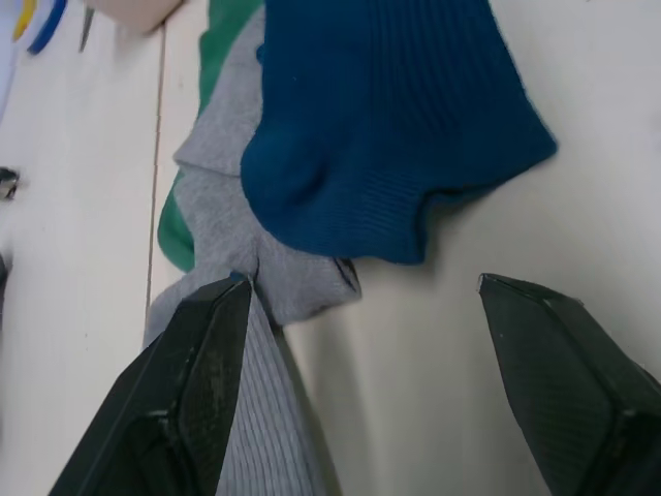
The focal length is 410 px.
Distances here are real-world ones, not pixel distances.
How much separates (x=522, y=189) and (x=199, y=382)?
9.7cm

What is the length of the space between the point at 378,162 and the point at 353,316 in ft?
0.17

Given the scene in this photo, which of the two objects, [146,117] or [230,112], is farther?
[146,117]

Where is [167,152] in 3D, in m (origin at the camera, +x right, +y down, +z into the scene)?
(-0.100, -0.057, 0.253)

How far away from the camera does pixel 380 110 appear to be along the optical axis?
0.12m

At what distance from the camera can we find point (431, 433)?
11.2 centimetres

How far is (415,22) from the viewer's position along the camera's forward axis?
0.395 feet

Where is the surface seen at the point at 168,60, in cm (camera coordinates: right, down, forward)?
(-11.4, -13.1, 28.9)

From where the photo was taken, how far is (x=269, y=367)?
13.9 cm

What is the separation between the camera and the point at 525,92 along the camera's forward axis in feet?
0.37

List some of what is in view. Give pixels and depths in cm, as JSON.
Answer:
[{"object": "grey sock", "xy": [222, 217], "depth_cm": 17.3}]

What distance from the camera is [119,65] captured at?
352 mm

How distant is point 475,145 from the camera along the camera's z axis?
0.379 ft

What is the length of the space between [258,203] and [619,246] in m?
0.10

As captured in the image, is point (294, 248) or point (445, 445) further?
point (294, 248)

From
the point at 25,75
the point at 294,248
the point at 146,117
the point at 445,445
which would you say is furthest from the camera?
the point at 25,75

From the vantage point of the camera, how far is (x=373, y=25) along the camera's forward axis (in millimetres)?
130

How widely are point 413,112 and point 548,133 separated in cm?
3.7
